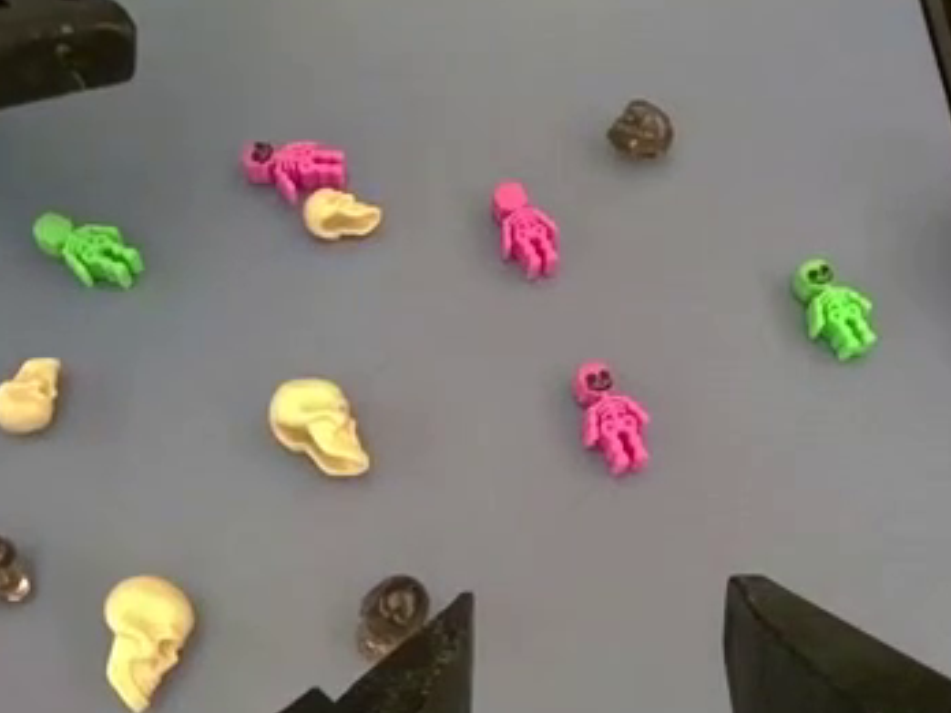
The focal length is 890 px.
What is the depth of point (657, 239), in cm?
30.6
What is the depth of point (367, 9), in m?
0.343
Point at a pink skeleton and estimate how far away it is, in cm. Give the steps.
Location: (613, 419)
Opposite edges: (574, 379), (643, 463)
Apparent span = √((643 - 574)² + (463 - 379)²) = 109 px
Physical span ≈ 3.3 cm
Distance from the camera = focal length · physical span / apparent span = 890 · 3.3 / 109 = 26.9 cm
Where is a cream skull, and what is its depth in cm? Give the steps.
Location: (151, 618)
Opposite edges: (109, 680), (172, 584)
Apparent span = √((172 - 109)² + (680 - 584)²) = 115 px
Physical span ≈ 2.8 cm
Distance from the camera = focal length · physical span / apparent span = 890 · 2.8 / 115 = 21.7 cm
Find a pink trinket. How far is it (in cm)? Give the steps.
Location: (299, 168)
Opposite edges: (247, 174), (346, 169)
Apparent span = √((346 - 247)² + (174 - 169)²) = 99 px
Physical span ≈ 3.3 cm
Distance from the camera = focal length · physical span / apparent span = 890 · 3.3 / 99 = 29.7 cm
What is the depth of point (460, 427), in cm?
27.2
